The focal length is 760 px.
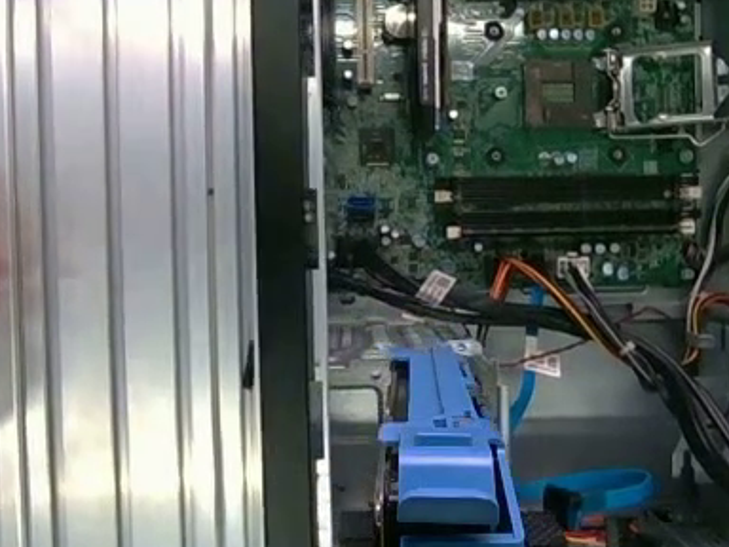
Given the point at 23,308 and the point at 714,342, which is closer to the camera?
the point at 714,342

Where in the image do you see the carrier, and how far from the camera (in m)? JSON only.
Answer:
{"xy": [450, 534], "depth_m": 0.127}

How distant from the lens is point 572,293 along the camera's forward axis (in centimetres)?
42.5

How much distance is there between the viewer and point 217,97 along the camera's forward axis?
18.26 inches

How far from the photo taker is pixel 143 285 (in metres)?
0.47

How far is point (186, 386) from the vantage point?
0.47 meters

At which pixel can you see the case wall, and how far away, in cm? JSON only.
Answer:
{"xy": [276, 266], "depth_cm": 29.4}

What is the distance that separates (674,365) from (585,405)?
0.295ft

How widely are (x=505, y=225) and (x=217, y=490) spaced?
242mm

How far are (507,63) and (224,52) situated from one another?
0.17 metres

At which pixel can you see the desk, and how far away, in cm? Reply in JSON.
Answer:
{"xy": [97, 173], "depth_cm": 46.5}

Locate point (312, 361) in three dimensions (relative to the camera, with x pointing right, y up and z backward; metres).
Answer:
(-0.021, -0.035, -0.303)

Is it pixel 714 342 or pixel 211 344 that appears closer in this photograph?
pixel 714 342

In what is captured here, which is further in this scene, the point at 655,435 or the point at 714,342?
the point at 655,435

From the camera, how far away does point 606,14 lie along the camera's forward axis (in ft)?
1.46

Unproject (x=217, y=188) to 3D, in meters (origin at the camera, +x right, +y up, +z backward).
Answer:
(-0.090, 0.052, -0.467)

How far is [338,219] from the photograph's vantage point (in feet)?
1.47

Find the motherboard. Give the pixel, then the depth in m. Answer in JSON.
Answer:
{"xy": [553, 114], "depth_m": 0.447}

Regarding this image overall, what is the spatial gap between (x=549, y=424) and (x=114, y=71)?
348mm

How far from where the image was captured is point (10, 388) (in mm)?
469

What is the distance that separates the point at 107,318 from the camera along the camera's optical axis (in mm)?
470
